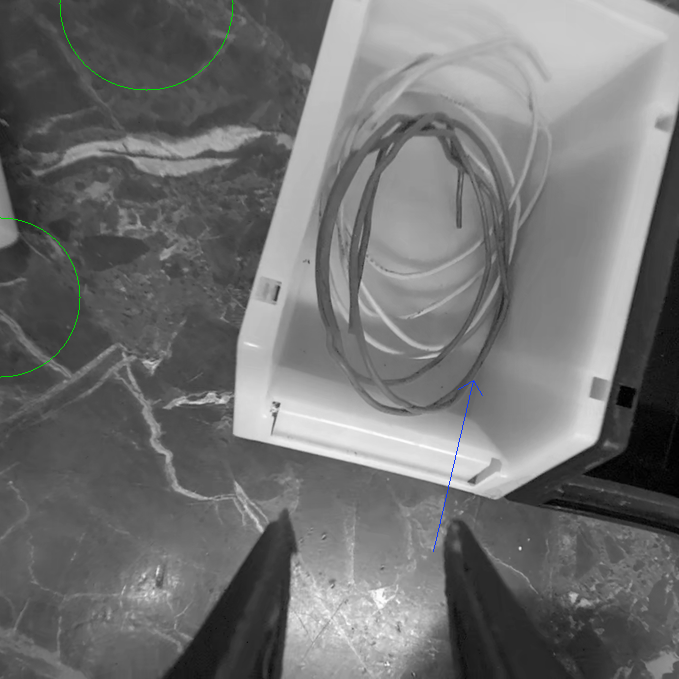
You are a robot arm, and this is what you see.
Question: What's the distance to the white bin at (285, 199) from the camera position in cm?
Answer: 12.3

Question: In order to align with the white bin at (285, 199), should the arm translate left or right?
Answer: left

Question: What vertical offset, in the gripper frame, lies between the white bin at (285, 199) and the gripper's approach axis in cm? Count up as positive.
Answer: 6.0

